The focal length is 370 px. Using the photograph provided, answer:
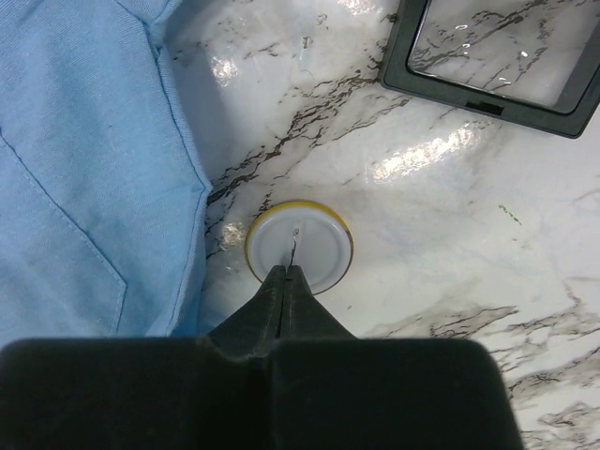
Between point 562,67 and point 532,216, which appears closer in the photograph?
point 562,67

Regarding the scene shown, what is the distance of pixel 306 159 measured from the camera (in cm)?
13.4

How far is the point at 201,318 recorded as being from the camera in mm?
165

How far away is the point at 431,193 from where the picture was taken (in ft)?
0.456

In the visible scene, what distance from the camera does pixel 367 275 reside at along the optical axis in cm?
15.5

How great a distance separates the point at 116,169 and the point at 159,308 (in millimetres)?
59

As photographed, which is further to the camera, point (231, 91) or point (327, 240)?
point (327, 240)

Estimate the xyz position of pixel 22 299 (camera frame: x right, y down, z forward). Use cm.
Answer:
(-11.3, 2.9, 14.7)

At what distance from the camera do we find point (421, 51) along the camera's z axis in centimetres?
11.7

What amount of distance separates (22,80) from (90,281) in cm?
7.3

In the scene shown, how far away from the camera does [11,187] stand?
0.129 metres

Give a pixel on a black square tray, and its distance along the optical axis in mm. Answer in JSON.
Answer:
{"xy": [562, 106], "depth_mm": 119}

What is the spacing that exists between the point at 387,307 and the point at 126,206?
0.378 ft

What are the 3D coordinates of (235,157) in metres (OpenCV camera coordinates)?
(-0.024, -0.025, 0.134)

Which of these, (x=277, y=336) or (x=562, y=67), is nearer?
(x=277, y=336)

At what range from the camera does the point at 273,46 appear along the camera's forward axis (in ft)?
0.385

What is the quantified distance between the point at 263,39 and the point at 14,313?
147 mm

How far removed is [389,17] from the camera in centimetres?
11.3
